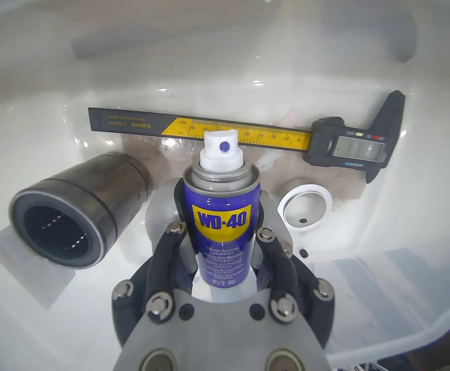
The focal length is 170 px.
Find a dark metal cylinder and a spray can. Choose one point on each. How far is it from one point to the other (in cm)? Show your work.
Dark metal cylinder: at (72, 215), depth ≈ 7.4 cm
Spray can: at (220, 184), depth ≈ 8.7 cm
Difference across the image ≈ 7.0 cm
Depth difference = 8.7 - 7.4 = 1.3 cm
Total distance = √(difference across the image² + depth difference²) = √(7.0² + 1.3²) = 7.1 cm
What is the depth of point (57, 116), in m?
0.12
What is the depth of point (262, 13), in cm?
9.8
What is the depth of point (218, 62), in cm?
10.8
